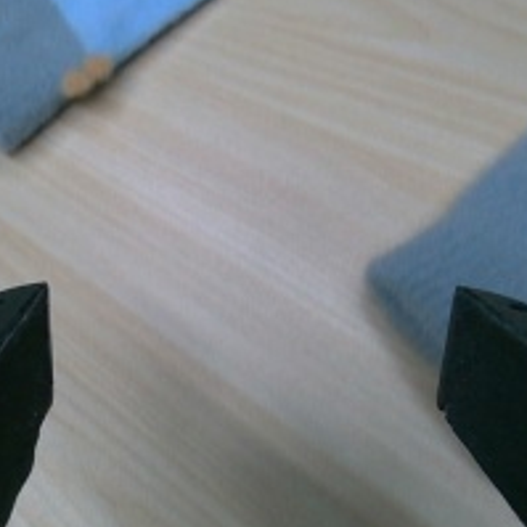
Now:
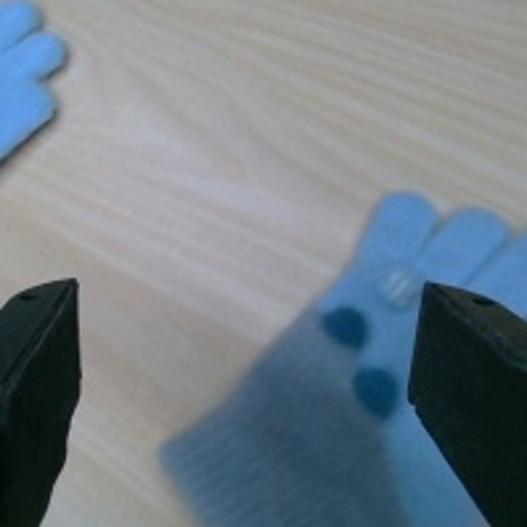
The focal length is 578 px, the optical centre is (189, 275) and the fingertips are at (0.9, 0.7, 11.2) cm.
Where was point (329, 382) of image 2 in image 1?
out of view
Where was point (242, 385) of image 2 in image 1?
[460, 203]
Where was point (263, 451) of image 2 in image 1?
[498, 261]
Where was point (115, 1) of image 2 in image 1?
out of view
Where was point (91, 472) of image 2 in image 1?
[281, 306]
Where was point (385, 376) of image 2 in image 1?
out of view
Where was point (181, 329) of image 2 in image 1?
[372, 171]
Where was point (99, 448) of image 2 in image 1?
[287, 283]
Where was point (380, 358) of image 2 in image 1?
out of view
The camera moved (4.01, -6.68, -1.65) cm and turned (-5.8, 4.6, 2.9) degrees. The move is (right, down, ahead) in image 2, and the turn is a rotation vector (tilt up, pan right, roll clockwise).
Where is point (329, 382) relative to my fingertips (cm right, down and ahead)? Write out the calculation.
In image 1: out of view, so can't triangulate
Depth by eye ≈ 15.6 cm
Right of the camera = (x - centre x) * depth / focal length = (329 - 189) * 15.6 / 578 = 3.8 cm
Down from the camera = (y - centre y) * depth / focal length = (382 - 275) * 15.6 / 578 = 2.9 cm
Offset = (right, down, depth) - fingertips = (3.8, 2.9, 15.6) - (0.9, 0.7, 11.2) = (2.9, 2.2, 4.4) cm
Would the fingertips close on that exact spot? no
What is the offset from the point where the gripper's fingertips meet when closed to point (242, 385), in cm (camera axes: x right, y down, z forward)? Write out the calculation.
In image 1: (460, 203)
Lens distortion: small
With the camera's turn undone = (460, 203) rotated by (5.8, -4.6, -2.9) degrees = (404, 134)
Parallax in y = 134 - 385 = -251 px
Pixels from centre = 134 - 275 = -141 px
Depth = (focal length * move down - pixels from centre * move ahead) / parallax = (578 * (-6.68) - (-141) * (-1.65)) / (-251) = (-3861.04 - 232.65) / (-251) = -4093.69 / (-251) = 16.3 cm
Right of the camera = (x - centre x) * depth / focal length = (242 - 189) * 16.3 / 578 = 1.5 cm
Down from the camera = (y - centre y) * depth / focal length = (385 - 275) * 16.3 / 578 = 3.1 cm
Offset = (right, down, depth) - fingertips = (1.5, 3.1, 16.3) - (0.9, 0.7, 11.2) = (0.6, 2.4, 5.1) cm
Would the fingertips close on that exact spot? no
